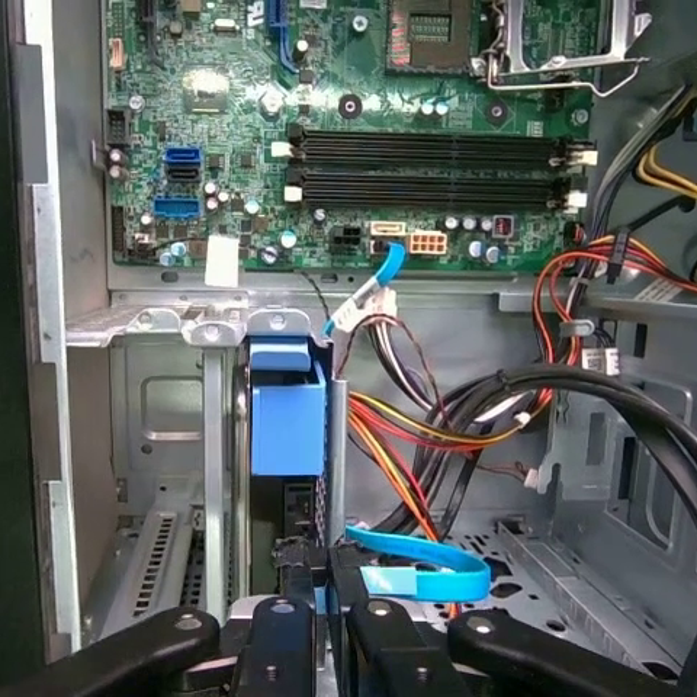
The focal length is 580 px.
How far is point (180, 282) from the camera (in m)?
0.302
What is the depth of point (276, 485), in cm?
17.2
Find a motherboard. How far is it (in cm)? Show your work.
Location: (315, 131)
Endpoints: (106, 135), (587, 135)
Apparent size = 587 - 106 = 481 px
Physical size ≈ 24.5 cm
Distance from the camera = focal length × physical size / apparent size = 580 × 24.5 / 481 = 29.5 cm
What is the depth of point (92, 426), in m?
0.274
